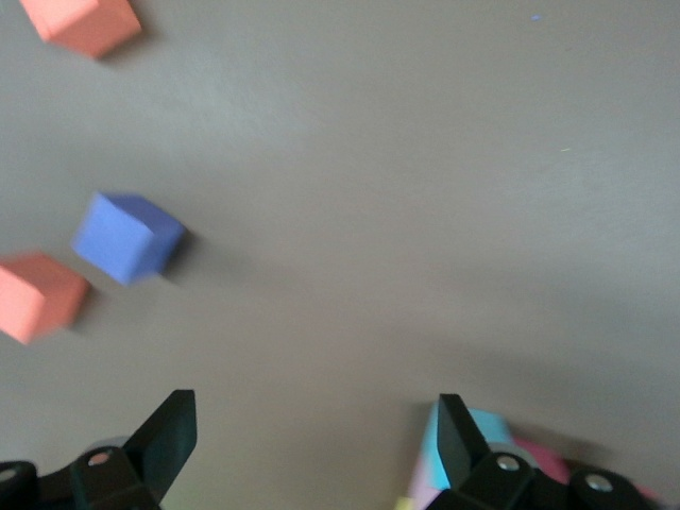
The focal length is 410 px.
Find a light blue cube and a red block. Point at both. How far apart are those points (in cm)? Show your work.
Light blue cube: at (129, 238), depth ≈ 37.3 cm
Red block: at (40, 291), depth ≈ 39.7 cm
Gap across the image ≈ 11.2 cm
Depth gap = 39.7 - 37.3 = 2.4 cm
Distance = √(gap across the image² + depth gap²) = √(11.2² + 2.4²) = 11.5 cm
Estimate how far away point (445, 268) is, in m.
0.40
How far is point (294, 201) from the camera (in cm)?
40.8
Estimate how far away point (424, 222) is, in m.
0.40
